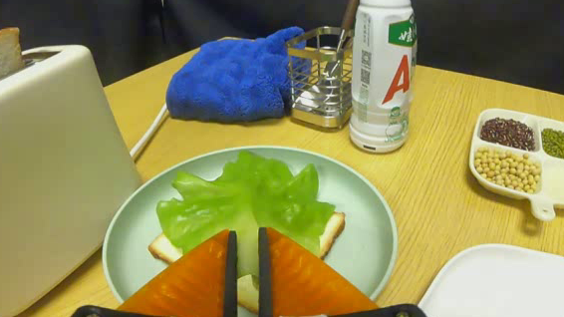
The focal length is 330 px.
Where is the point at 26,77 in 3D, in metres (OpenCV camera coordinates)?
(-0.155, -0.050, 0.148)

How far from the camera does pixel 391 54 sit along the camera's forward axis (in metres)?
0.267

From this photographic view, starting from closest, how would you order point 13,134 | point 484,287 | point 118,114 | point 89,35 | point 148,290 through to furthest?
point 148,290 < point 13,134 < point 484,287 < point 118,114 < point 89,35

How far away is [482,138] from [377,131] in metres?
0.129

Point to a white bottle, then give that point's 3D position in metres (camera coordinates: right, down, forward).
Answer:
[384, 63], at (0.095, -0.095, 0.275)

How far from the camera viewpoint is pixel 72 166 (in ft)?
0.647

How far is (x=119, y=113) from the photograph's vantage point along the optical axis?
1.503ft

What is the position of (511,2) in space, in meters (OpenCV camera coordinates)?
(0.427, -0.287, 0.411)

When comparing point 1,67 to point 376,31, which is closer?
point 1,67

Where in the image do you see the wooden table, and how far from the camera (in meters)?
(441, 181), 0.296 meters

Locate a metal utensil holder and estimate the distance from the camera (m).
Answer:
(321, 77), 0.383 m

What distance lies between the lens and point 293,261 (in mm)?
123

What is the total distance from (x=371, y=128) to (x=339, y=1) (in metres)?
0.444

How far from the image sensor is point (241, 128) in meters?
0.415

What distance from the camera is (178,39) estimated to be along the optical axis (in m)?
0.969

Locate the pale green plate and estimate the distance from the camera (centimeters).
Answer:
(372,236), 23.0 centimeters

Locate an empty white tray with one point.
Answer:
[505, 310]

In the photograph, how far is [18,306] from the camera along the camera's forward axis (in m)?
0.162

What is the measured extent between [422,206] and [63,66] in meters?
0.311

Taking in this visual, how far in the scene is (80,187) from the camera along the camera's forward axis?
208 millimetres

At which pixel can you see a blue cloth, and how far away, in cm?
(234, 77), 41.7 cm

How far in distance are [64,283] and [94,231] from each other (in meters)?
0.065

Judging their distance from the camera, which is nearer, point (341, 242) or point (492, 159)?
point (341, 242)
